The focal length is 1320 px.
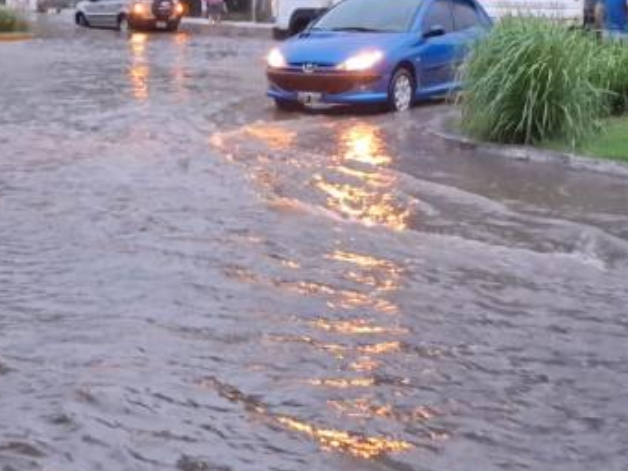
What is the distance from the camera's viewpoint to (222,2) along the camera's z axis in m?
44.7

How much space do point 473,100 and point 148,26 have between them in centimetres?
2604

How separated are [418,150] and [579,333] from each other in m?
6.57

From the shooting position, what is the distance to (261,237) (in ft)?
30.4

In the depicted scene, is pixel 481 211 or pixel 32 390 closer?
pixel 32 390

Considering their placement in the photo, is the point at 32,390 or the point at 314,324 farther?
the point at 314,324

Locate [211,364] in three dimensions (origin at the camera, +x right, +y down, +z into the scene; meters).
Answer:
(-0.50, 0.63, 6.38)

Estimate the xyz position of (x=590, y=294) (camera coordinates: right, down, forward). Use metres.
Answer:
(1.64, 0.35, 7.89)

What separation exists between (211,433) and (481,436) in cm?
112

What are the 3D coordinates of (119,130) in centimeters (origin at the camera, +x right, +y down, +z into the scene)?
(-222, -120, 1491)

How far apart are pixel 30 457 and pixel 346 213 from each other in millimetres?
5276

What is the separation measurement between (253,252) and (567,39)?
18.8 ft

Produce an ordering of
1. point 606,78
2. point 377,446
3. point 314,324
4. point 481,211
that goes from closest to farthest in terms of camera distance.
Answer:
point 377,446, point 314,324, point 481,211, point 606,78

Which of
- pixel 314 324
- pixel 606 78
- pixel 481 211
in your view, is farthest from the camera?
pixel 606 78

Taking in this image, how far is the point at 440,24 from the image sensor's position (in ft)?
56.0

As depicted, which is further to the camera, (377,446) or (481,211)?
(481,211)

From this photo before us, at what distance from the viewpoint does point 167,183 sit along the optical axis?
11394 millimetres

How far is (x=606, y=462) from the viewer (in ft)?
17.2

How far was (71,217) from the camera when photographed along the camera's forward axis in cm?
990

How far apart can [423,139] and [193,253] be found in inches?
231

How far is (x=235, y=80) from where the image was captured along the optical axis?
21.3 metres

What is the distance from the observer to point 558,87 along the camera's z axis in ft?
43.2

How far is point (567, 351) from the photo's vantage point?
6.70 metres
